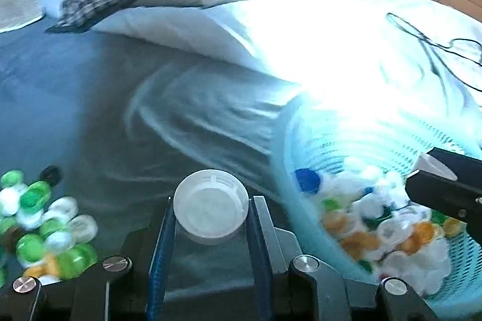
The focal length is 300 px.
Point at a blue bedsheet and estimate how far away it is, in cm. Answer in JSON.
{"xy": [8, 103], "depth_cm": 47.0}
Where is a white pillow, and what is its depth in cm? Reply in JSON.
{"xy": [255, 27], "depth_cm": 69.3}
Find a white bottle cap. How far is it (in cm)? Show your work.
Location: (210, 212)
Endpoints: (175, 217), (247, 194)
Apparent span = √((247 - 175)² + (217 - 194)²) = 76 px
Real span ≈ 2.9 cm
Distance from the camera = focal length × real span / apparent span = 300 × 2.9 / 76 = 11.4 cm
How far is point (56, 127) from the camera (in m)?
0.437
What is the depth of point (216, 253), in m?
0.297
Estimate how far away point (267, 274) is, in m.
0.077
